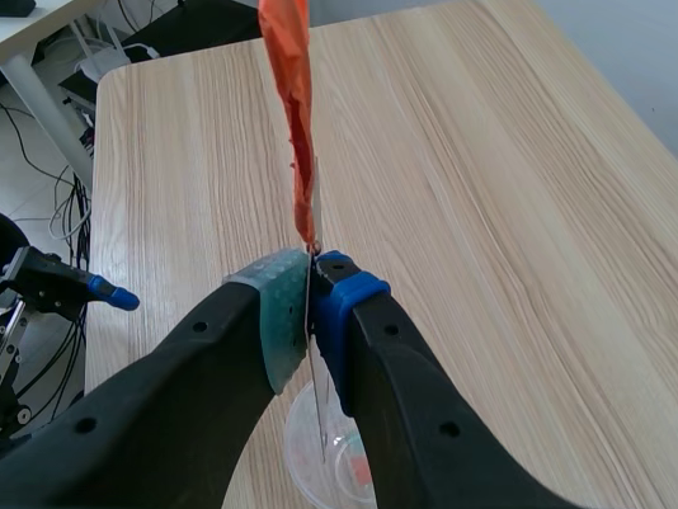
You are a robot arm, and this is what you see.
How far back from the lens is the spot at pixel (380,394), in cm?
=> 8.1
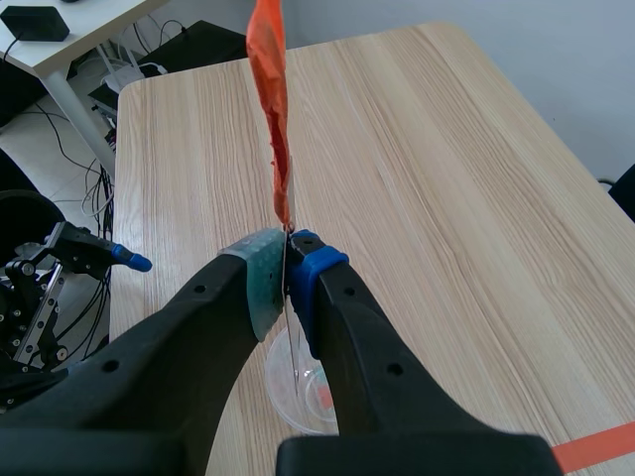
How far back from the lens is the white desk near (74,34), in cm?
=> 76.7
